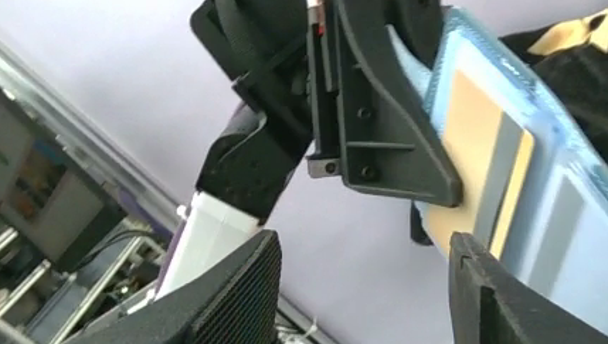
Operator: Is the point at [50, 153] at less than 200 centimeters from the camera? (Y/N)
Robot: Y
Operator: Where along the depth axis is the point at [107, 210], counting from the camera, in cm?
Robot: 70.2 centimeters
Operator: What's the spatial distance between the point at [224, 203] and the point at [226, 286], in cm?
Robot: 34.0 centimeters
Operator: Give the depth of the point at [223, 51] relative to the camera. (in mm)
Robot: 394 millimeters
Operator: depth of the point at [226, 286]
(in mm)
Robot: 106 millimeters
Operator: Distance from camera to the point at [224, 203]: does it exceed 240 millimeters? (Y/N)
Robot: Y
